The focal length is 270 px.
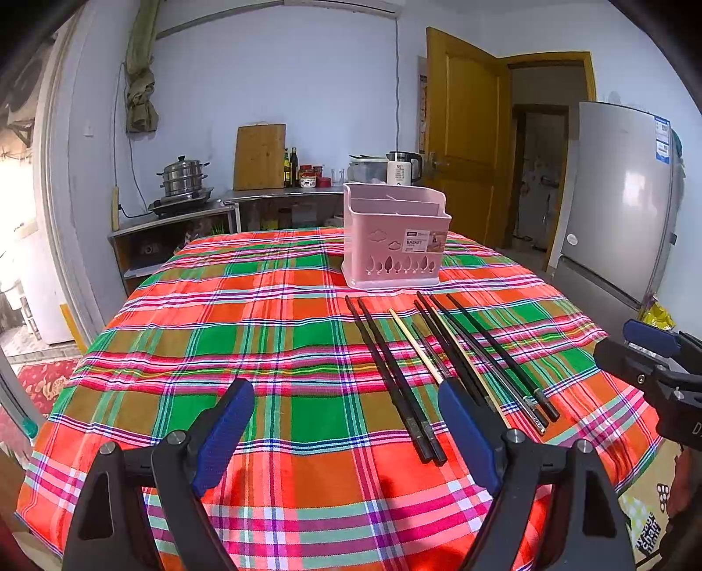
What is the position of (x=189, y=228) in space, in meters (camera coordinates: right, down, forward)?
(-0.862, -0.427, 1.245)

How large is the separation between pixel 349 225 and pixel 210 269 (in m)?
0.255

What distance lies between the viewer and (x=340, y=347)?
274 mm

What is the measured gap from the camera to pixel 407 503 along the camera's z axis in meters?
0.136

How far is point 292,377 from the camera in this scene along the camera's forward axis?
0.233 meters

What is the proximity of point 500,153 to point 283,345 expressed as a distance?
2202mm

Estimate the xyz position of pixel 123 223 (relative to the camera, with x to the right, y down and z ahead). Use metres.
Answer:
(-1.282, -0.474, 1.081)

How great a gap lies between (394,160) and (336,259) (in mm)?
1222

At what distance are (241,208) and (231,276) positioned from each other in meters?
1.046

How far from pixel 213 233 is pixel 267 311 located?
1.184 m

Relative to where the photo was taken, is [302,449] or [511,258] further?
[511,258]

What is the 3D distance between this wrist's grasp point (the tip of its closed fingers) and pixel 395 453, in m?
0.087

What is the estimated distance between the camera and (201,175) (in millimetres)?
1233

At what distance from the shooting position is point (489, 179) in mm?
1689

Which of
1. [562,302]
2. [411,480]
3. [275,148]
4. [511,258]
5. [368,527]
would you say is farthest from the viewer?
[511,258]

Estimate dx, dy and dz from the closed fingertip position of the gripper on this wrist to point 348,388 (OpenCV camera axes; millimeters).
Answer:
(0, 36, 95)

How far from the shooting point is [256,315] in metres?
0.315

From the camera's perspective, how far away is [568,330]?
0.980ft

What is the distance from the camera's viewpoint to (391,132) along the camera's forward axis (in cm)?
165.3

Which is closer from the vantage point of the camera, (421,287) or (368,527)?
(368,527)

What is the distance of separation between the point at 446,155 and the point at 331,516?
1890mm

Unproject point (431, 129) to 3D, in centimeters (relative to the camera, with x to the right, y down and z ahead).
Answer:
(53.3, -112.8, 138.4)

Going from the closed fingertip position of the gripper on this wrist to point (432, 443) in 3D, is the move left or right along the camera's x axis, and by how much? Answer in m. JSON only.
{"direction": "right", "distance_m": 0.063}

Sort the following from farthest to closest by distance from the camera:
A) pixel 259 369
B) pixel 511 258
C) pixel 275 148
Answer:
pixel 511 258
pixel 275 148
pixel 259 369

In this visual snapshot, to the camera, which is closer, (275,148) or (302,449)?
(302,449)

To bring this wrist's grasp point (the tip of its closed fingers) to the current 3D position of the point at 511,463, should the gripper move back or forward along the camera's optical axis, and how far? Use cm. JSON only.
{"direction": "back", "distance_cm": 7.3}

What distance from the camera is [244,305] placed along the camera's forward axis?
333mm
